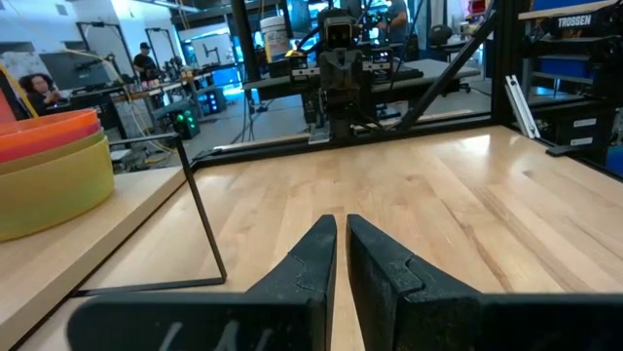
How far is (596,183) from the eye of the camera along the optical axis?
1.380ft

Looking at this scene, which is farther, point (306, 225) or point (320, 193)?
point (320, 193)

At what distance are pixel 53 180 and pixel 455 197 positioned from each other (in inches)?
17.68

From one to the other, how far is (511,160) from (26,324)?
61.5 centimetres

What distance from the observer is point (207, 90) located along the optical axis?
4395mm

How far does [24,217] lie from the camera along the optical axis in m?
0.208

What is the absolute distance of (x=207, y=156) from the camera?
794mm

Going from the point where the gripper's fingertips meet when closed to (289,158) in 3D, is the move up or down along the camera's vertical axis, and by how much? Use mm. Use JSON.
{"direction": "up", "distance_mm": 67}

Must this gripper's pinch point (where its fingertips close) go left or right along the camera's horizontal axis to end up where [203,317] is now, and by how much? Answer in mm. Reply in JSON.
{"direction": "left", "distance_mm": 22}

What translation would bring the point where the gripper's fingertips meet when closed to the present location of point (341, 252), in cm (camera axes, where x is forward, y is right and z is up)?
(27.0, 2.3, -6.8)

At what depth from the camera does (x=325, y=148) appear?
29.34 inches

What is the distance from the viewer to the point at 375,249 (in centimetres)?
7.9

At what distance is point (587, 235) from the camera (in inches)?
13.14

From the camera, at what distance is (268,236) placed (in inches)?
17.32

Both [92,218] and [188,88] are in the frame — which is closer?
[92,218]

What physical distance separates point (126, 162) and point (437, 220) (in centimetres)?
426.7

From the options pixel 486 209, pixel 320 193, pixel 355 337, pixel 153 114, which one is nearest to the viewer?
pixel 355 337

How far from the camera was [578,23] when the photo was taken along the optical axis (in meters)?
0.721

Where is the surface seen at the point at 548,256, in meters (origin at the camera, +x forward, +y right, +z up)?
(0.315, 0.237, -0.078)

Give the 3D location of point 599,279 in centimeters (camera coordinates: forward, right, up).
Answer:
(28.1, 25.6, -9.0)

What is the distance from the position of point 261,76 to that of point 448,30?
3187 mm

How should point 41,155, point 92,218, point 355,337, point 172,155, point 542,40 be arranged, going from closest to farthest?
point 41,155
point 92,218
point 355,337
point 542,40
point 172,155

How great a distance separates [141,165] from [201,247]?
3939 mm

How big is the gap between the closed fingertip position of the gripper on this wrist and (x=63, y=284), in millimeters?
169

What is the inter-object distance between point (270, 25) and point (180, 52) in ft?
12.629

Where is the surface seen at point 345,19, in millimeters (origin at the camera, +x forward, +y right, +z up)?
(559, 55, 283)

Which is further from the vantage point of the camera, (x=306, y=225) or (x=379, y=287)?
(x=306, y=225)
